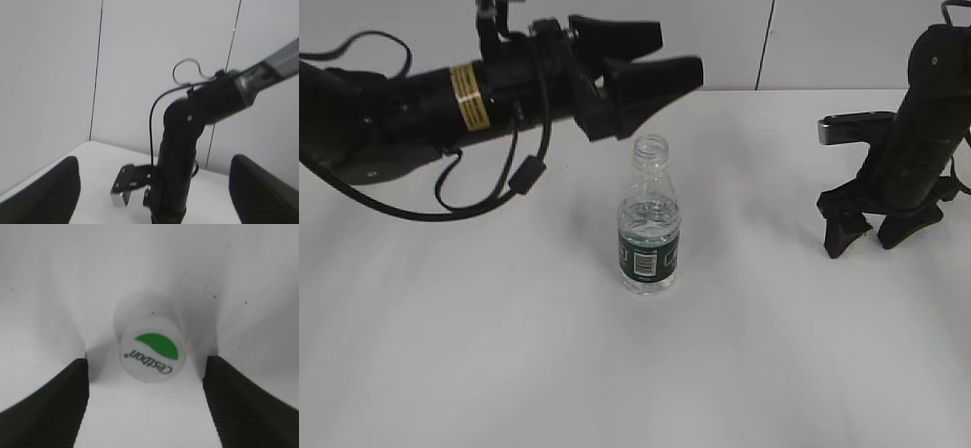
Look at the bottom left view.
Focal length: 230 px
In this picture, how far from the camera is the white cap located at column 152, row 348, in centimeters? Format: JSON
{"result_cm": 9}
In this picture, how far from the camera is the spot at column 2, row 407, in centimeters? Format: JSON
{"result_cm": 13}
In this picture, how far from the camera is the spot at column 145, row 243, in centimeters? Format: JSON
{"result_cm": 9}
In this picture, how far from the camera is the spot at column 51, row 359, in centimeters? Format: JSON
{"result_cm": 12}
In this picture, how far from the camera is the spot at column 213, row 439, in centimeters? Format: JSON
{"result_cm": 13}
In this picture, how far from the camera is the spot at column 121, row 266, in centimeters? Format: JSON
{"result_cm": 10}
